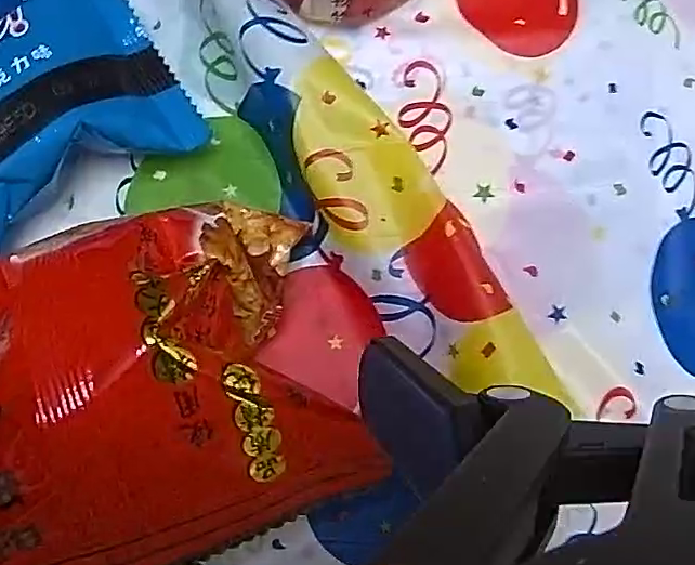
1. please estimate depth for the red packet seen at (145, 410)
I need it in millimeters. No need to be exact. Don't use digits.
One hundred forty-seven millimetres
